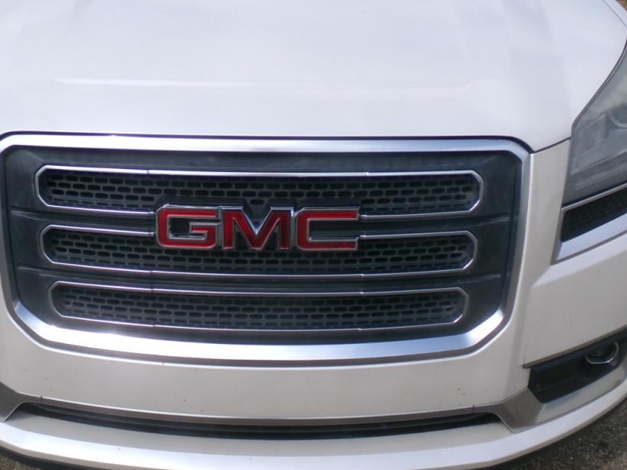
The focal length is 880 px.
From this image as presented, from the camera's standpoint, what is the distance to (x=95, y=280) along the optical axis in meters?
1.75

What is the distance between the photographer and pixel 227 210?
167 cm

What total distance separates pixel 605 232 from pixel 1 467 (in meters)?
1.68

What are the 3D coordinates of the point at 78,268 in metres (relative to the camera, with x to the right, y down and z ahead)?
(-0.47, 0.07, 1.75)

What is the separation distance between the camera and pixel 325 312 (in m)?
1.80

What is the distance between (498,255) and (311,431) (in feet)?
1.73

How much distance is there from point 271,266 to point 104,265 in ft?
1.11

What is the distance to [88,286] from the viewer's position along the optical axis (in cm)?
176

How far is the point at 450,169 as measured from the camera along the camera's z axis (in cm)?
170

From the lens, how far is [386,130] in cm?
168

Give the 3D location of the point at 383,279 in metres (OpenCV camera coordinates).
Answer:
(0.14, 0.09, 1.77)

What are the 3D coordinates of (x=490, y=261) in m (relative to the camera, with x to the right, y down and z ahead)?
(0.35, 0.05, 1.78)

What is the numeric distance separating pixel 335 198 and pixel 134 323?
49cm

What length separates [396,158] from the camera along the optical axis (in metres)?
1.68

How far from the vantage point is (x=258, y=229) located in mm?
1687

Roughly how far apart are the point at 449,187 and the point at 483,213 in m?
0.09

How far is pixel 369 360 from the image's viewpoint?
1781 mm

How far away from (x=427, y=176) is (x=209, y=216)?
1.39 ft
